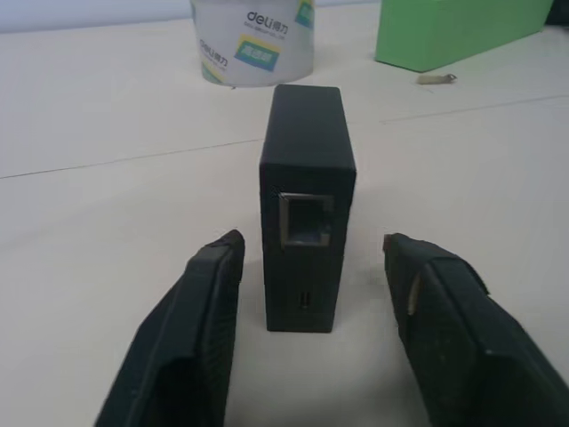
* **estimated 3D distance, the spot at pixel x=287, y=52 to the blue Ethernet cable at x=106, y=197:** No blue Ethernet cable visible
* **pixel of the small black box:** x=302, y=232
